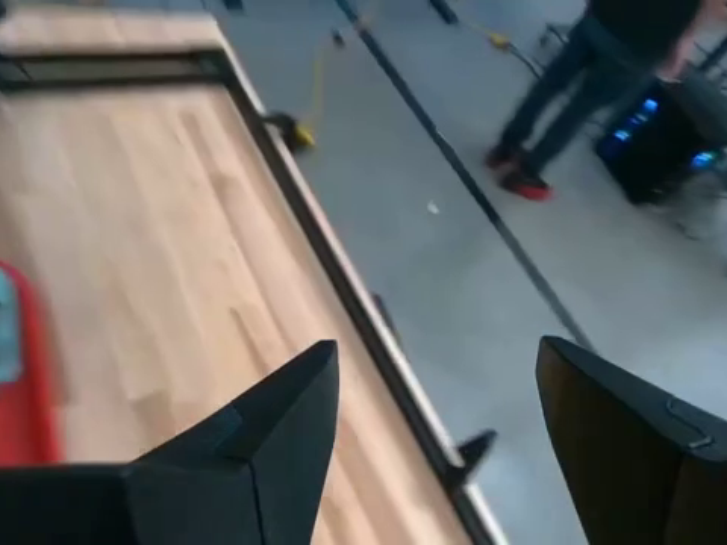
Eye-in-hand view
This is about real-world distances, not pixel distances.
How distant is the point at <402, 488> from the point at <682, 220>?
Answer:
272cm
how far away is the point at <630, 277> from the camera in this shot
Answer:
226cm
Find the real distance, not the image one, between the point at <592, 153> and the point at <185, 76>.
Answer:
255cm
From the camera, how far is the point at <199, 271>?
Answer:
64cm
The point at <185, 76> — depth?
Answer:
81cm
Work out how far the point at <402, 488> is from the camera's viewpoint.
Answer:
56cm
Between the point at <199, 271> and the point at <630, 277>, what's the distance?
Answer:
219cm
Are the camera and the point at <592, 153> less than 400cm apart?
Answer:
yep
